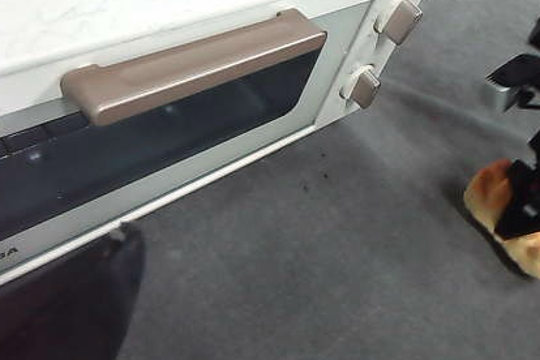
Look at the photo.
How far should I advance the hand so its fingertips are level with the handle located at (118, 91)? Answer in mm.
128

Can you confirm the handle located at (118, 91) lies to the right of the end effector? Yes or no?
no

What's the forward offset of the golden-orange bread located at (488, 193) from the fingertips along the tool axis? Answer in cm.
34

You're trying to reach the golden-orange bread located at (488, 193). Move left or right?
right

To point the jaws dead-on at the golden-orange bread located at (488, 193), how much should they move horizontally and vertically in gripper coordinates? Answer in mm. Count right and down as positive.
117, 183

